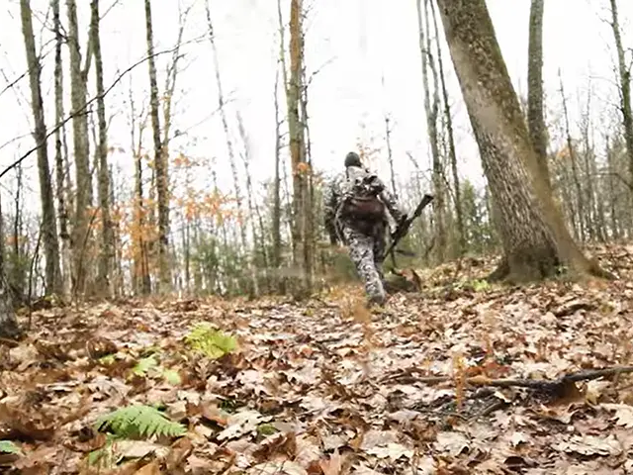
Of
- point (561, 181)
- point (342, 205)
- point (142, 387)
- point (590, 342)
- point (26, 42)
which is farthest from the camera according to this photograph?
point (561, 181)

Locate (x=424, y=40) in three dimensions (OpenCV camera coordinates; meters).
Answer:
(3.80, -6.94, 21.29)

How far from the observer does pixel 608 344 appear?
4324 millimetres

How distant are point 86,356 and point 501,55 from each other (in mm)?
6592

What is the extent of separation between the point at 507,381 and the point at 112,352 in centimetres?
285

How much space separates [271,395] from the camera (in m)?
3.56

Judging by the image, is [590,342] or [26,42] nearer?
[590,342]

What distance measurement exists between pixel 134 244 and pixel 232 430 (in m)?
21.7

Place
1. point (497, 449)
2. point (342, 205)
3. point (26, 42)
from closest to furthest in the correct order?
point (497, 449) → point (342, 205) → point (26, 42)

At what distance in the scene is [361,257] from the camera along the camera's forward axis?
316 inches

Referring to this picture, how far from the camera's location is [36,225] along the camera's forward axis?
33934mm

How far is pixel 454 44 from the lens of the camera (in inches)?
327

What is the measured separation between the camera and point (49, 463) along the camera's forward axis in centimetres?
231

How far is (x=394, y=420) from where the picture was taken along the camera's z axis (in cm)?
314

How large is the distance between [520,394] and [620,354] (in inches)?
38.6

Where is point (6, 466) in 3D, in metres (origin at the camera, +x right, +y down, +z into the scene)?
(-1.17, 0.86, 2.22)

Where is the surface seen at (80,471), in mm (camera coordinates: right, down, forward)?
(-867, 859, 2179)

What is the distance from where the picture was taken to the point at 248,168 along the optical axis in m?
29.8

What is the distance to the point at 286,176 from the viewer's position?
27.9 meters

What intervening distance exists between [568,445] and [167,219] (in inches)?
636

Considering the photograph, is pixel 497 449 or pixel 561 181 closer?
pixel 497 449

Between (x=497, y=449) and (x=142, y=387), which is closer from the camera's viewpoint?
(x=497, y=449)

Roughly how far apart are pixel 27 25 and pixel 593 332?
12496 mm
